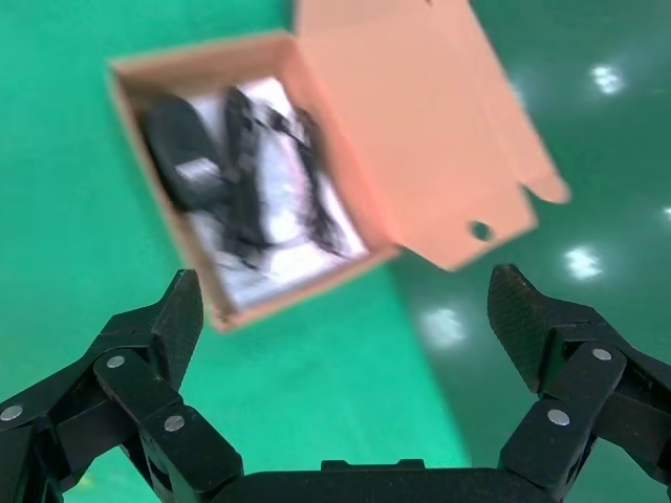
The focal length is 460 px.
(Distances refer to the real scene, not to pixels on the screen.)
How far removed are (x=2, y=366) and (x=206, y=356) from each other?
0.146 metres

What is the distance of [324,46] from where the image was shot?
0.479 m

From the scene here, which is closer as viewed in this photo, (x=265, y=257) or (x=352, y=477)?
(x=352, y=477)

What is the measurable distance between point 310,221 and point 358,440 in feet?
0.681

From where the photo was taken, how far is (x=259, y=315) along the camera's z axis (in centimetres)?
39.8

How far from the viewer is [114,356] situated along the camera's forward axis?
100mm

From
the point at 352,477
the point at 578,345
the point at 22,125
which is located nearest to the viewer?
the point at 352,477

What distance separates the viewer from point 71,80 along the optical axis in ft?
1.305

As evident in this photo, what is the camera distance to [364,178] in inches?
18.32

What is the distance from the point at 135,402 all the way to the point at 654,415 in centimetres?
10.2

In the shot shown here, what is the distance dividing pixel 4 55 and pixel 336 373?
0.403 metres

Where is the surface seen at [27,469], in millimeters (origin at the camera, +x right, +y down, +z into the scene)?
(-52, 37, 74)

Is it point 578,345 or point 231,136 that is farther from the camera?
point 231,136

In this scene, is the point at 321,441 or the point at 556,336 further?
the point at 321,441

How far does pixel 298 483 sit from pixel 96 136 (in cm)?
40.7

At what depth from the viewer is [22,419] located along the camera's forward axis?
0.083 metres

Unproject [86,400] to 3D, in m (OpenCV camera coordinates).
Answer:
(-0.054, 0.032, 0.095)

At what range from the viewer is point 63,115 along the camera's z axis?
0.386m

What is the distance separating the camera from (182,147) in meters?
0.403

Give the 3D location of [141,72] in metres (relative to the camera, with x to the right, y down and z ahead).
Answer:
(-0.175, -0.161, 0.404)

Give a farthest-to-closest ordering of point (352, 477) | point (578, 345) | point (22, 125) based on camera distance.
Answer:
1. point (22, 125)
2. point (578, 345)
3. point (352, 477)

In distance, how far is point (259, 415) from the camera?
1.246 feet

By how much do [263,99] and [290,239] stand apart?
153 millimetres
